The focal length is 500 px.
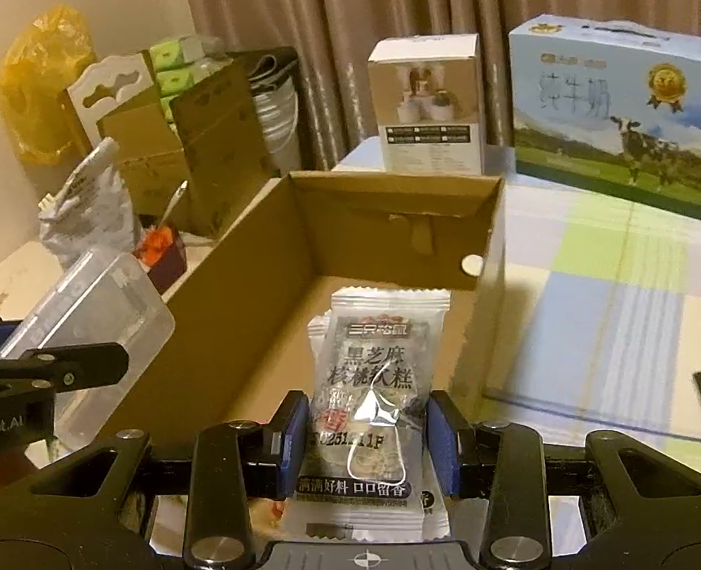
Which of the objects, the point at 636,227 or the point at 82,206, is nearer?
the point at 636,227

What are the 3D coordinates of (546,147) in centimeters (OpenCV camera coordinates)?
(25.8, -18.1, 62.1)

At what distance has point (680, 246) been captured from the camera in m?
0.496

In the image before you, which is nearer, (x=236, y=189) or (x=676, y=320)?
(x=676, y=320)

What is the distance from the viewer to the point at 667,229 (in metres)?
0.524

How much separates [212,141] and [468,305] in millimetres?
1014

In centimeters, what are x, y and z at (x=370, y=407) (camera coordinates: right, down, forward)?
(0.5, 3.2, 13.3)

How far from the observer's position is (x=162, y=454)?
89 mm

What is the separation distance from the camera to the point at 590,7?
3.771 feet

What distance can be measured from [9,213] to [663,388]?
5.917 feet

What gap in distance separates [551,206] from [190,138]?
92.6 centimetres

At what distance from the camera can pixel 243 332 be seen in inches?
17.97

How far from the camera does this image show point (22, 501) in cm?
6.0

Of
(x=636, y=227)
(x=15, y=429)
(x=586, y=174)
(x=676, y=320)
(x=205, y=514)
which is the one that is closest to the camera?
(x=205, y=514)

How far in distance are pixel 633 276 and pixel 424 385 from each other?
44.3cm

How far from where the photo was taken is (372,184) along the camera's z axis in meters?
0.467

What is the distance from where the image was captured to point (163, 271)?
43.67 inches

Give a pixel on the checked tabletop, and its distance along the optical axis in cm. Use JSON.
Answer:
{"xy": [674, 299], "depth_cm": 43.7}
